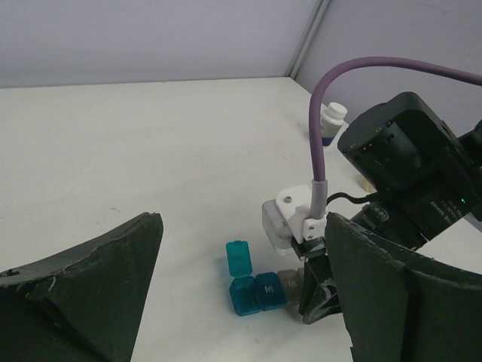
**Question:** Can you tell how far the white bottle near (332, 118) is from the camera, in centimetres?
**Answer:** 58.9cm.

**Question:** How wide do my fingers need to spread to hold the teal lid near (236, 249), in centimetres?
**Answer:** 2.6cm.

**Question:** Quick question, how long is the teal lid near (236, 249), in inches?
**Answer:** 1.5in.

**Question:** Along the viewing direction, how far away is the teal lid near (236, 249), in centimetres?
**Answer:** 34.0cm.

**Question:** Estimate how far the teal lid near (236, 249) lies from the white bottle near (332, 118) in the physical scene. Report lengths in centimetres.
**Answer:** 37.3cm.

